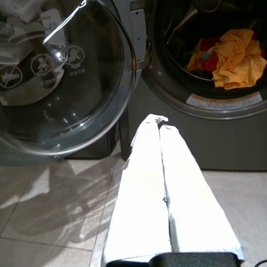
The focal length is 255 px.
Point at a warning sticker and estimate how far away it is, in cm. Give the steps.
Position in the image: (223, 102)
Opposite edges: (186, 102), (261, 100)
Span in the image = √((261 − 186)² + (102 − 100)²) = 75 px
True span ≈ 24.5 cm
Depth = focal length × true span / span in the image = 255 × 24.5 / 75 = 83.3 cm
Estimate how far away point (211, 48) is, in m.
0.897
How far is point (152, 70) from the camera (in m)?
0.800
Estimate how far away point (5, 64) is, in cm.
50.6
